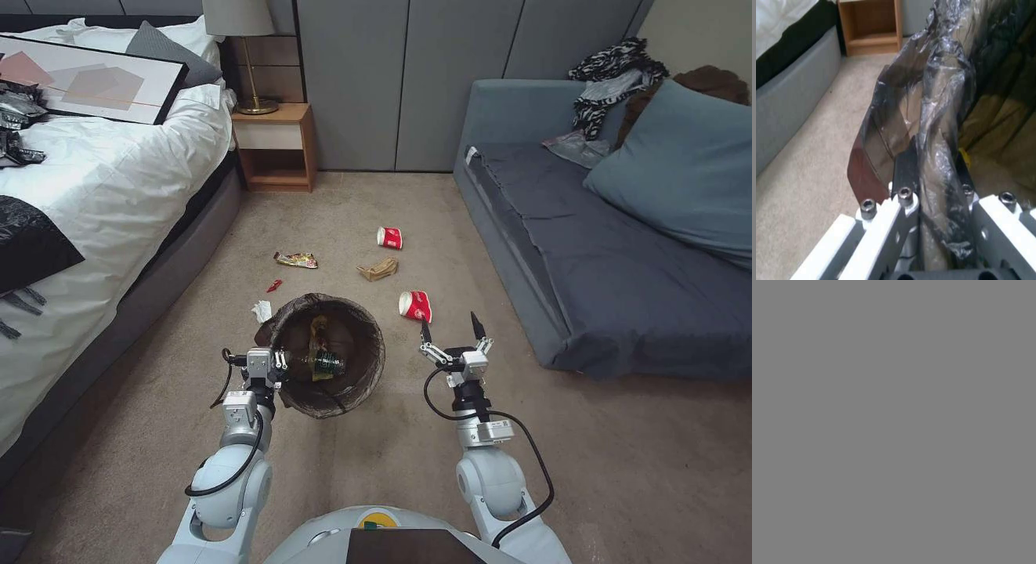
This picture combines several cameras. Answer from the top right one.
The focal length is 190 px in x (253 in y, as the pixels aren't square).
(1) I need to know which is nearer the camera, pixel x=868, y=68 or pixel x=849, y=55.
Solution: Pixel x=868, y=68.
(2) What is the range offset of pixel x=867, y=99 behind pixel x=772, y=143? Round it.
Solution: Roughly 0.25 meters.
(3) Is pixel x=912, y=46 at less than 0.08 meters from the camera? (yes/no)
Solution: No.
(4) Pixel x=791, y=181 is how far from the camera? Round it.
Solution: Roughly 0.65 meters.
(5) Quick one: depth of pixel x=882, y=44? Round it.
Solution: Roughly 1.39 meters.
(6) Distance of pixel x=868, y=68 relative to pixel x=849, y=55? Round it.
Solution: Roughly 0.28 meters.
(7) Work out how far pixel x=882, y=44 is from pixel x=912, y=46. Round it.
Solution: Roughly 1.33 meters.
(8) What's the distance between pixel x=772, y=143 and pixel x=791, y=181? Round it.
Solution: Roughly 0.16 meters.
